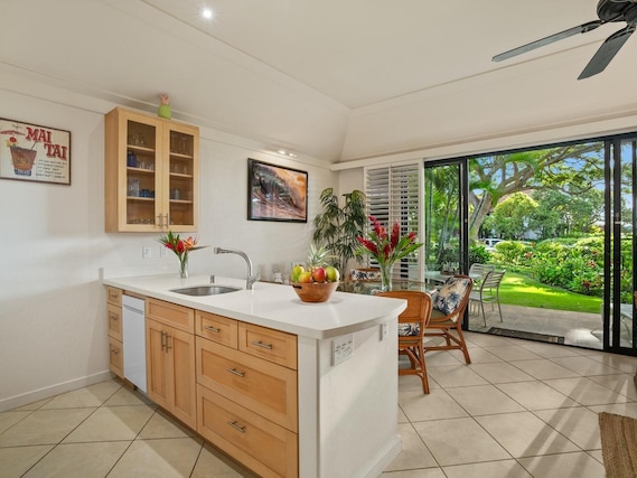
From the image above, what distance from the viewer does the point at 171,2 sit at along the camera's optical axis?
8.15ft

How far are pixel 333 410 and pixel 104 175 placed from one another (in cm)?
281

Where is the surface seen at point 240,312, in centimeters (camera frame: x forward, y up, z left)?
(173, -37, 39)

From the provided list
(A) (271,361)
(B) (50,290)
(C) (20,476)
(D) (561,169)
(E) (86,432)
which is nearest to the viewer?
(A) (271,361)

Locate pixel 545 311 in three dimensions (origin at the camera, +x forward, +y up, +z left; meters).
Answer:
(4.91, -1.08, -3.38)

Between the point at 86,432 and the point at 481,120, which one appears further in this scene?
the point at 481,120

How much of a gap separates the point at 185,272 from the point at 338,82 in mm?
2536

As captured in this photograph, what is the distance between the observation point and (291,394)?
151 cm

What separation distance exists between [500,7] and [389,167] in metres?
2.52

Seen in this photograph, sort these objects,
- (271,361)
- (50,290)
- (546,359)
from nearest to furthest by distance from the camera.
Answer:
(271,361)
(50,290)
(546,359)

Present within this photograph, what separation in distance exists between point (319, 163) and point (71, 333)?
3.63 metres

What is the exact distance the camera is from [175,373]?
223cm

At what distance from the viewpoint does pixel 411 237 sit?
2817 millimetres

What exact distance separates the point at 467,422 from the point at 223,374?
1.70m

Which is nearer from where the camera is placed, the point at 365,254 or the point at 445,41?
the point at 445,41

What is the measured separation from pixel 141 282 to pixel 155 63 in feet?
6.01

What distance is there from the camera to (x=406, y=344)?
2814 mm

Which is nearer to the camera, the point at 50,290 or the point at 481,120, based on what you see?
the point at 50,290

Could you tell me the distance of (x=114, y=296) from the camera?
116 inches

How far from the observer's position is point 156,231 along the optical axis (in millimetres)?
3117

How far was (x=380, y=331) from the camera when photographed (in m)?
1.82

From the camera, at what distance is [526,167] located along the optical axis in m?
4.54

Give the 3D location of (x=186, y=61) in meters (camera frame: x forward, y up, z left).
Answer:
(3.00, 1.55, 1.14)
